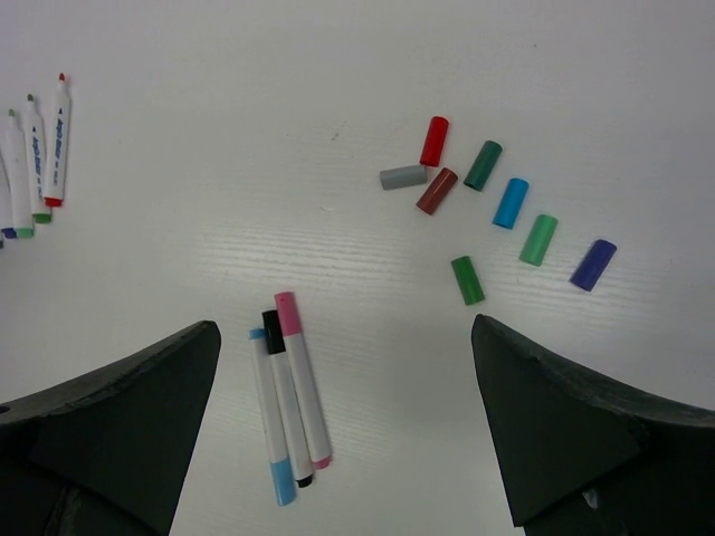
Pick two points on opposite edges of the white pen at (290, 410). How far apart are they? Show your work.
Physical size ≈ 12.3 cm
Opposite edges: (269, 310), (306, 486)
Size in pixels = √((306 − 269)² + (486 − 310)²) = 180 px
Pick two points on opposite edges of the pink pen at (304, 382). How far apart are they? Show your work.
Physical size ≈ 12.1 cm
Opposite edges: (284, 293), (324, 467)
Size in pixels = √((324 − 284)² + (467 − 293)²) = 179 px
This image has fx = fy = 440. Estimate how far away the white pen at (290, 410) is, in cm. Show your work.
Distance from the camera = focal length × physical size ÷ size in pixels = 440 × 12.3 ÷ 180 = 30.1 cm
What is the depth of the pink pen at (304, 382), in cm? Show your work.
Distance from the camera = focal length × physical size ÷ size in pixels = 440 × 12.1 ÷ 179 = 29.7 cm
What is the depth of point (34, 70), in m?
0.378
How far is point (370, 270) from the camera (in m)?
0.298
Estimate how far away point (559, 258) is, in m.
0.269
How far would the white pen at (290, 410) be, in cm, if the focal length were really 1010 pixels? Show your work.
Distance from the camera = focal length × physical size ÷ size in pixels = 1010 × 12.3 ÷ 180 = 69.0 cm
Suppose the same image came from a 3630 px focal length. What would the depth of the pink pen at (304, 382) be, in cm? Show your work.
Distance from the camera = focal length × physical size ÷ size in pixels = 3630 × 12.1 ÷ 179 = 245.4 cm
